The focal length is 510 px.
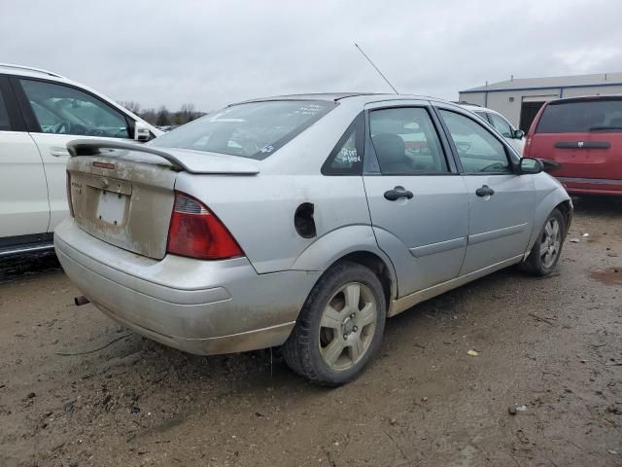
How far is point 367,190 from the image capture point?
8.97 ft

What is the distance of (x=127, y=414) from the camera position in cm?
253

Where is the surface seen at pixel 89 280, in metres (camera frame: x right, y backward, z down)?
(-1.13, -2.59, 0.24)

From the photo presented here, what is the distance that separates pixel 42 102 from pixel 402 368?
382 cm

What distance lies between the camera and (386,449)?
2279mm

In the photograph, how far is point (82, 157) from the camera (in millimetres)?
2801

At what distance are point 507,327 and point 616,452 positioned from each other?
1.38 meters

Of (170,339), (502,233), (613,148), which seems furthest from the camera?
(613,148)

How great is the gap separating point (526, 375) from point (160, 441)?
6.64ft

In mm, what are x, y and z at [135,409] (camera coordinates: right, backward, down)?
(-890, -2572, 890)

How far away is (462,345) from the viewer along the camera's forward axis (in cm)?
330

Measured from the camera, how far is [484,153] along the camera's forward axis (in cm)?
387

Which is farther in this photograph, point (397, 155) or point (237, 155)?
point (397, 155)

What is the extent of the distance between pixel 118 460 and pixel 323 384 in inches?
41.6

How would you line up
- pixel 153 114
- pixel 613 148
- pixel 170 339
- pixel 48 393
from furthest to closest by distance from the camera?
pixel 153 114, pixel 613 148, pixel 48 393, pixel 170 339

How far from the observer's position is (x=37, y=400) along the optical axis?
2658 mm

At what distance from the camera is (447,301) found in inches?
160

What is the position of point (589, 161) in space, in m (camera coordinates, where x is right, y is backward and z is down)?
(3.94, -7.17, -1.02)

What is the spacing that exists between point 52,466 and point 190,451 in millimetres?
575

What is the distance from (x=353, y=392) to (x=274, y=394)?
427 millimetres

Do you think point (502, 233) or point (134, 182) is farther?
point (502, 233)

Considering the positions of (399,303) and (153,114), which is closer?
(399,303)

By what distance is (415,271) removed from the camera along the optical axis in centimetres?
307
